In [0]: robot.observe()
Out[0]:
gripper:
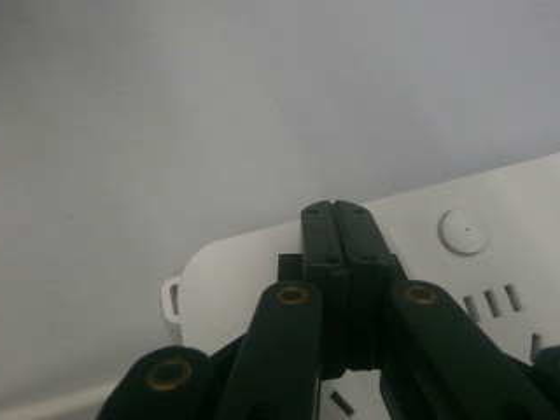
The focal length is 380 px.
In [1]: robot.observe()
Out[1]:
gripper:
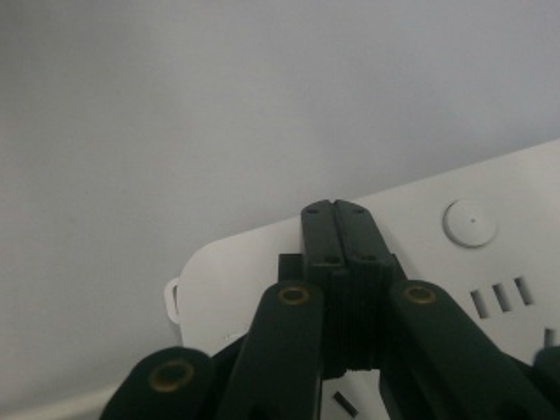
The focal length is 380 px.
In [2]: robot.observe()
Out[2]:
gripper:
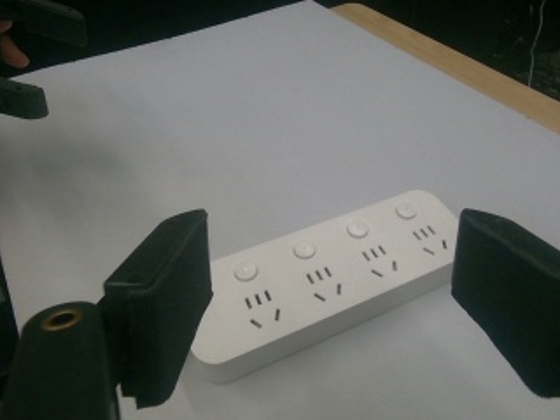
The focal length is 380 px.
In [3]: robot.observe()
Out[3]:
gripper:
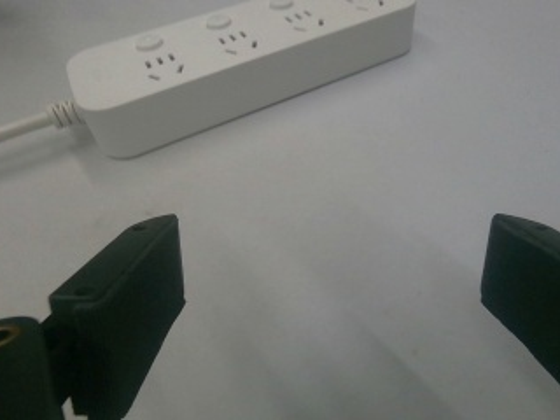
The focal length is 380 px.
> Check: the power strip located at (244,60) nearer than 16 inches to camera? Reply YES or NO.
YES
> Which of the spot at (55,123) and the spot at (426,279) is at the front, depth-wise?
spot at (426,279)
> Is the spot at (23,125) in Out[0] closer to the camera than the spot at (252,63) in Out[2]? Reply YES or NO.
YES
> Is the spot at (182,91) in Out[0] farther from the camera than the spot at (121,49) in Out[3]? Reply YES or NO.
NO
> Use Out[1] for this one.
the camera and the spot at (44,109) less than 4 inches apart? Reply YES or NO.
NO
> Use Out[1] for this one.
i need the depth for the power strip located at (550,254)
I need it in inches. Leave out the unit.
4.1
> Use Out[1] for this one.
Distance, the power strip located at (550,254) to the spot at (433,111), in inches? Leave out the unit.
2.9
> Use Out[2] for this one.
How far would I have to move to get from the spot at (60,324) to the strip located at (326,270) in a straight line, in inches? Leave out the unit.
7.9
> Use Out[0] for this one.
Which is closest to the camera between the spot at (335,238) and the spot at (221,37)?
spot at (335,238)
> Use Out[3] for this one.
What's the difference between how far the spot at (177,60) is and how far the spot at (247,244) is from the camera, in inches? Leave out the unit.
1.5
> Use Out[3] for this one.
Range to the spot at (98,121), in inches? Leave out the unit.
7.2
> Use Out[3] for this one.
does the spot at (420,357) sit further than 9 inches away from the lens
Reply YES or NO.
NO
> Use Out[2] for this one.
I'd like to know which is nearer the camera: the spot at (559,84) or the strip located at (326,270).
strip located at (326,270)
